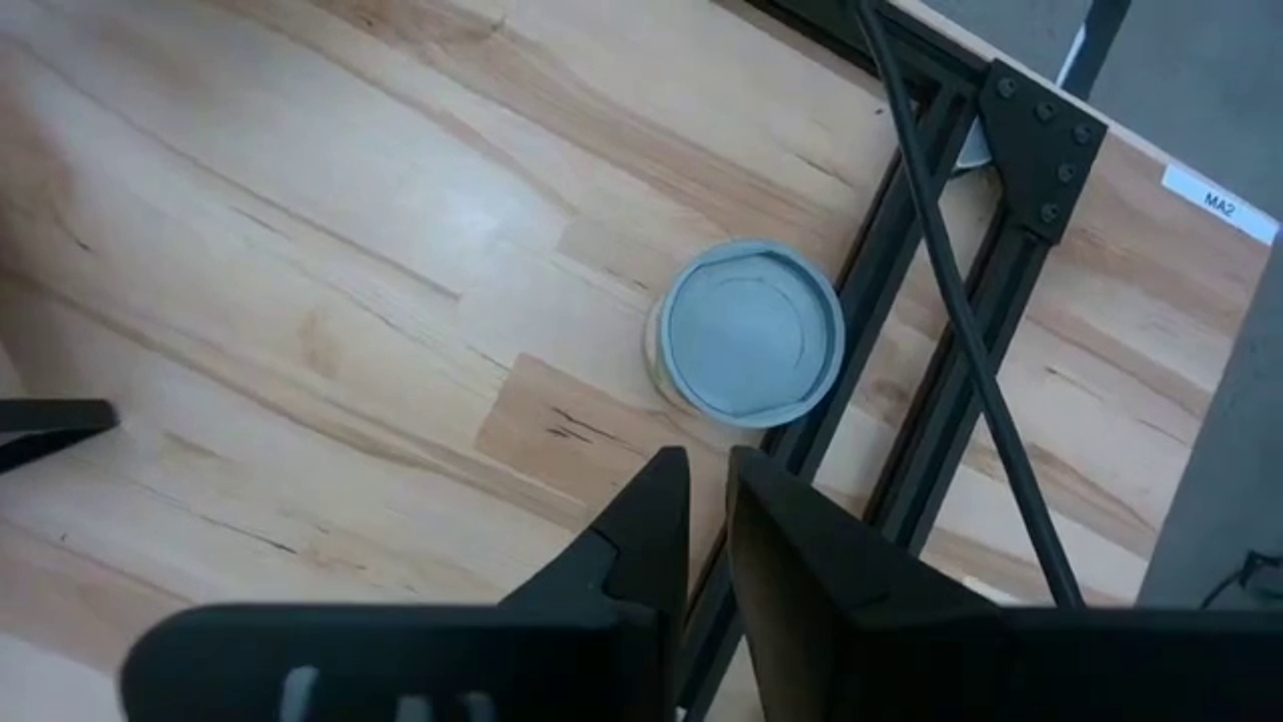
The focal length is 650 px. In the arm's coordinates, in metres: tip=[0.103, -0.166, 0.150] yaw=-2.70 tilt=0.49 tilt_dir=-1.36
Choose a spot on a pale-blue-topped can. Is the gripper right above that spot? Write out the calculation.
Pale-blue-topped can: at (748, 337)
Spot straight below the gripper: (628, 456)
Gap right in the picture ≈ 0.038 m
Gap up in the picture ≈ 0.042 m
Picture right, in the arm's axes = (cos(yaw), sin(yaw)) = (cos(-2.70), sin(-2.70)) = (-0.904, -0.427)
Picture up, in the arm's axes = (-sin(yaw), cos(yaw)) = (0.427, -0.904)
Move = gap right · picture right + gap up · picture up = 0.038 · (-0.904, -0.427) + 0.042 · (0.427, -0.904) = (-0.016, -0.054) m
New position = tip + move = (0.103, -0.166) + (-0.016, -0.054) = (0.087, -0.220) m
Distance to move = √((-0.016)² + (-0.054)²) = 0.056 m
Lined up (within 0.02 m)? 0.056 ≥ 0.02, so no
